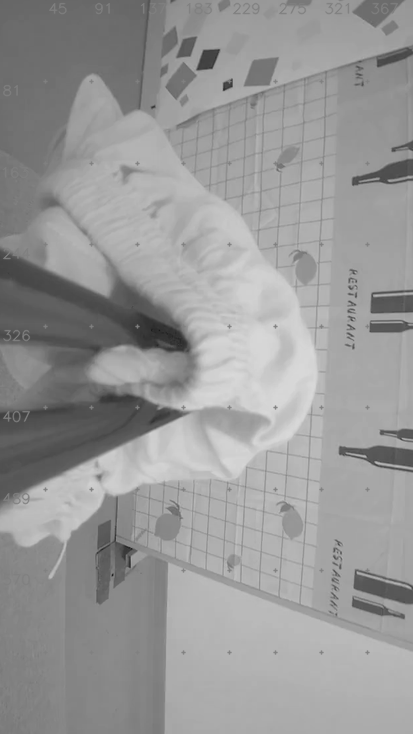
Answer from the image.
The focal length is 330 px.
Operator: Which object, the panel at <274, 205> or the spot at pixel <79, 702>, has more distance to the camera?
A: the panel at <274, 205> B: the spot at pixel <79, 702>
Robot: B
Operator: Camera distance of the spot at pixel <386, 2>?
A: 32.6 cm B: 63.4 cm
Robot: B
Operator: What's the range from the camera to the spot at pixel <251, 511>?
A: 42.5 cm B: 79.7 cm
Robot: B
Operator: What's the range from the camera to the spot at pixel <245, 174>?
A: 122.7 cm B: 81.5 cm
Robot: B
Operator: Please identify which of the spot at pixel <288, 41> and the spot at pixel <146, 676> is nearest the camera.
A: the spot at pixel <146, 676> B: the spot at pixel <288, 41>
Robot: B
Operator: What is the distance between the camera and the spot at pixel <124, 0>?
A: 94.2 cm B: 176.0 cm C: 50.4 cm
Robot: A
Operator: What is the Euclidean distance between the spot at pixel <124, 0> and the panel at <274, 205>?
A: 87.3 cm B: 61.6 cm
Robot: A
